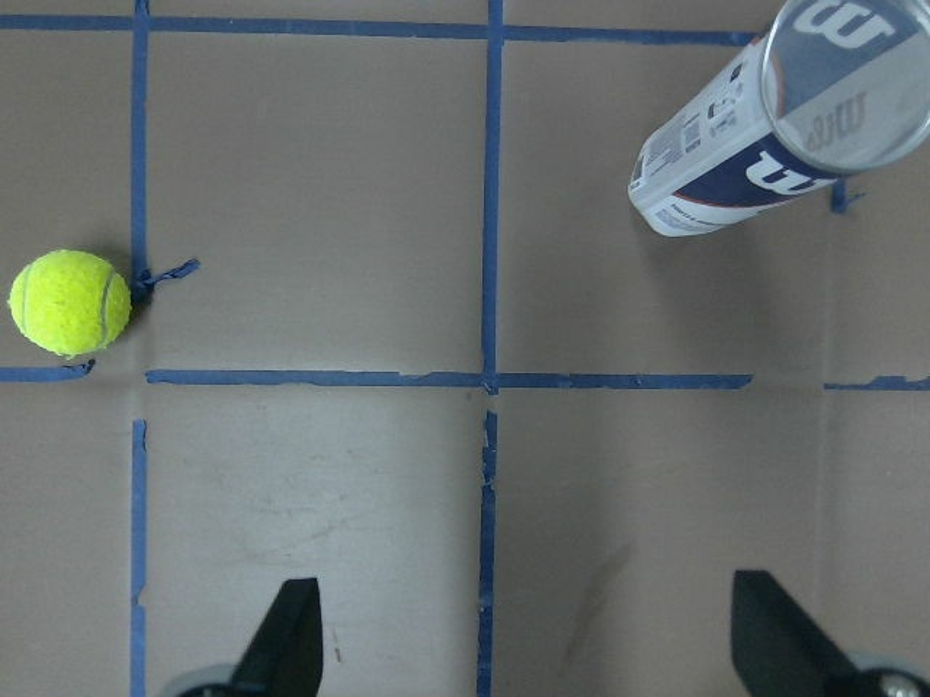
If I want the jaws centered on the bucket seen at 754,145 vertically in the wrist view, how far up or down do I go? 5.2 in up
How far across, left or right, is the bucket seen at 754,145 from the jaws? 4.5 in to the right
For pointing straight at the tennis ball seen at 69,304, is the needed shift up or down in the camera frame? up
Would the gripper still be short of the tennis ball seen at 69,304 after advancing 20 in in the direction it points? no
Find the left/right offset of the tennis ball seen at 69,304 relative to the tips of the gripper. 9.9 in to the left
